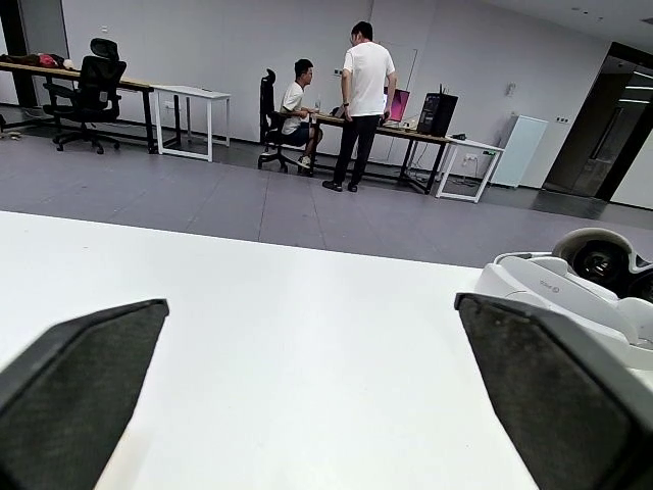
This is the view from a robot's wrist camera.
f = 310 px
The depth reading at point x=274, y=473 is 181 millimetres.
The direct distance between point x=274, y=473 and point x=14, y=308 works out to 251 millimetres.
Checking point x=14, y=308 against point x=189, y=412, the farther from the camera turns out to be point x=14, y=308.
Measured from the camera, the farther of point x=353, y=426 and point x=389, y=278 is point x=389, y=278.
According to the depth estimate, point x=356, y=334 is 291 millimetres from the camera.
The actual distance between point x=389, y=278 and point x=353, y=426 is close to 210 millimetres.
